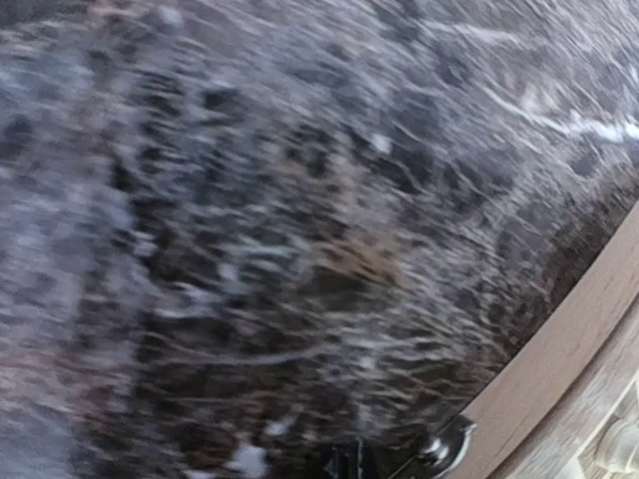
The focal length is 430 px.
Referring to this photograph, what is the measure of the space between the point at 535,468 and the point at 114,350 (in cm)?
9.6

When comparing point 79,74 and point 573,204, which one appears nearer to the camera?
point 79,74

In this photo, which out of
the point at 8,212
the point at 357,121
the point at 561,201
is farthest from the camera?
the point at 561,201

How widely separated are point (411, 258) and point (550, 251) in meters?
0.049

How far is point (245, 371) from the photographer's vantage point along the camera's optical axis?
84 millimetres

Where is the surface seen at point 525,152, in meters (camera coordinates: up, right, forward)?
(0.023, 0.054, 0.101)

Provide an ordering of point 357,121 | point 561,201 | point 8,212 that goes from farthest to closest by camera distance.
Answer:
point 561,201 > point 357,121 > point 8,212

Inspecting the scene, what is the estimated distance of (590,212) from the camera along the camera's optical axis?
0.114 meters

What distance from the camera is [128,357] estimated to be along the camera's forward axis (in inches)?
2.97

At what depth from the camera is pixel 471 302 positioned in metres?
0.102

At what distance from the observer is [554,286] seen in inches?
4.44

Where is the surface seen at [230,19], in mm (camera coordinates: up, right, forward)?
(42, -17, 72)

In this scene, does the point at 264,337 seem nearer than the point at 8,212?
No

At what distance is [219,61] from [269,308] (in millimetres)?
49

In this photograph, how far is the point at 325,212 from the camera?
0.085 metres

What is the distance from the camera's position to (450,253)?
0.097 metres

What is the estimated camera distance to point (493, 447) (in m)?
0.087

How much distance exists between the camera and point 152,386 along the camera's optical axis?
78mm

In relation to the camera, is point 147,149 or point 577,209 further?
point 577,209

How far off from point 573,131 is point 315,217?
0.084 metres

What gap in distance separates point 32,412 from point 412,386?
3.47 inches

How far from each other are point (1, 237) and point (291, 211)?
0.057 metres

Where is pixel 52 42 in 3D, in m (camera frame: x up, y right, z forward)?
(0.036, -0.049, 0.062)
